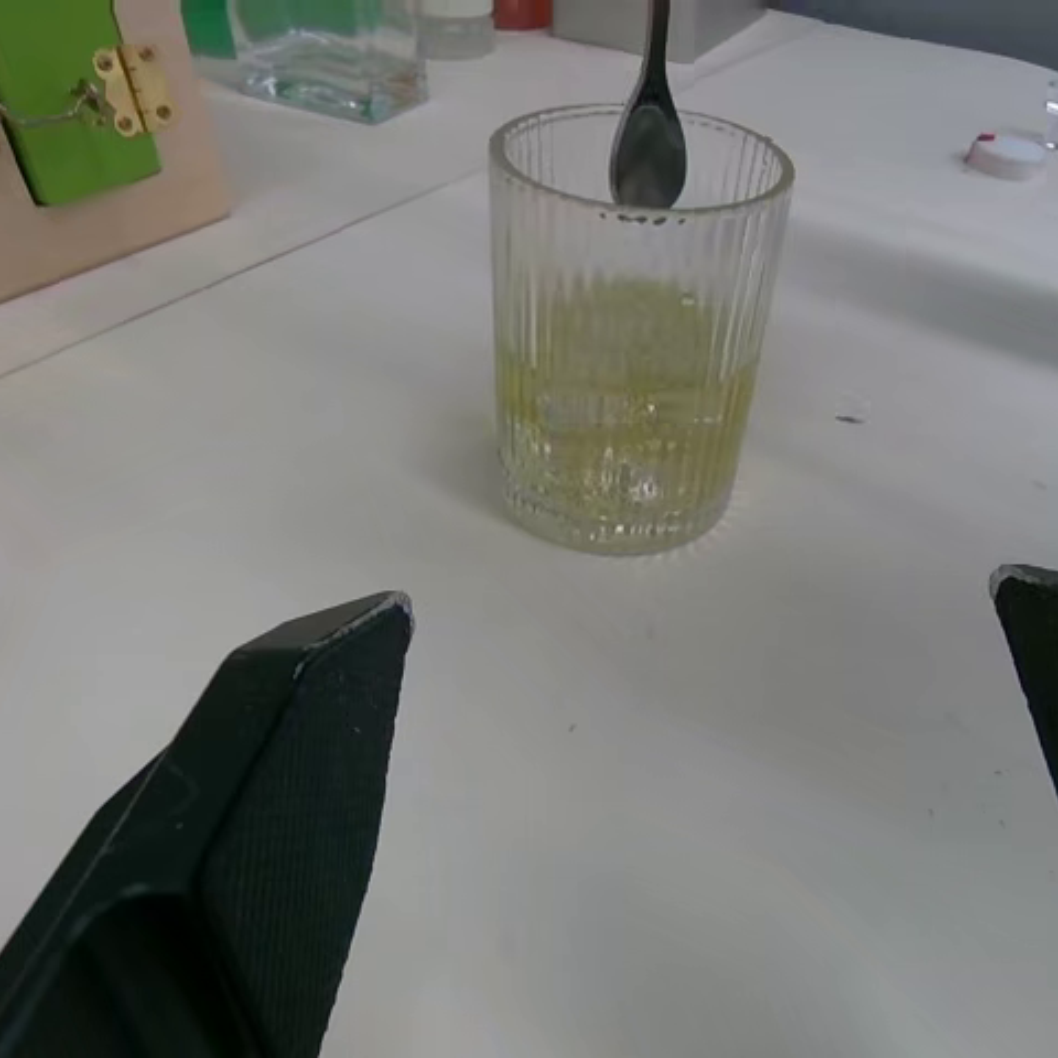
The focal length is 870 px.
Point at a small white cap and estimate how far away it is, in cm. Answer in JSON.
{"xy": [999, 155], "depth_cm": 45.6}
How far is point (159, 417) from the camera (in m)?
0.268
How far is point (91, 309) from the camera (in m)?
0.310
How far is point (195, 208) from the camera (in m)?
0.346
